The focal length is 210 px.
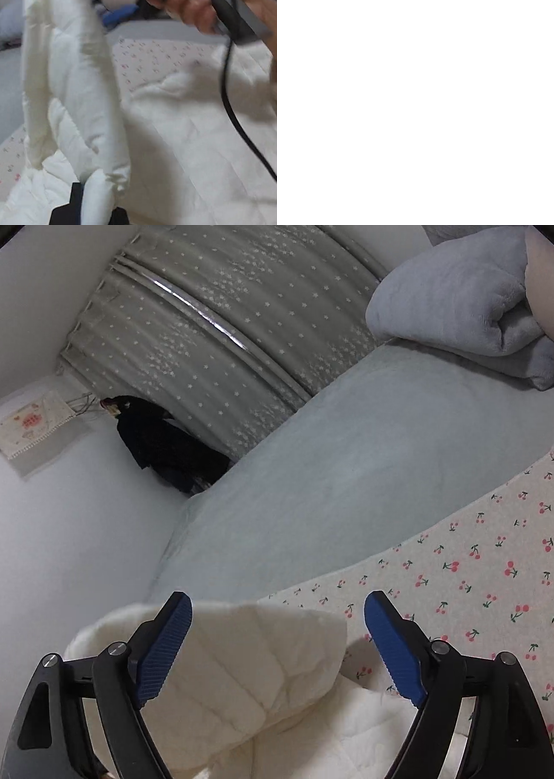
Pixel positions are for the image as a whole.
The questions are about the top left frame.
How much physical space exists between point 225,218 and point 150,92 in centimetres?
21.4

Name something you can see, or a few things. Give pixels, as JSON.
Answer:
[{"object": "black cable", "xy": [231, 113]}]

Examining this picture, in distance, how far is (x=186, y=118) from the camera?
283 mm

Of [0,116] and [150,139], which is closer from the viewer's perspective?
[150,139]

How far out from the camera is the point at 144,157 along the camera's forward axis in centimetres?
24.2

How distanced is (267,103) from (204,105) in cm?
10.7

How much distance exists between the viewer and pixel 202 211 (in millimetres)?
183

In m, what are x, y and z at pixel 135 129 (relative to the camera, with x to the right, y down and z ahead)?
(-0.004, 0.021, 0.275)

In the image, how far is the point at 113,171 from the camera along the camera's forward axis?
0.327 feet

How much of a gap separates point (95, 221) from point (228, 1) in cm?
24.6

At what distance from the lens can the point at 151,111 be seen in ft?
0.983

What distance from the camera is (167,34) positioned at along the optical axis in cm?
55.3

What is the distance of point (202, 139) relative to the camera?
0.252 meters

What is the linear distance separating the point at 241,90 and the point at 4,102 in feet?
1.735

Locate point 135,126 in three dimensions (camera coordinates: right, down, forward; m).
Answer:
(-0.004, 0.019, 0.277)

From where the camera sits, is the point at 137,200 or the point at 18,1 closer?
the point at 137,200

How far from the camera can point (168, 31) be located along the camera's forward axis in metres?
0.576

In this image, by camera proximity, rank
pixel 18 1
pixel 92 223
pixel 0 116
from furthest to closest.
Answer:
pixel 18 1 → pixel 0 116 → pixel 92 223
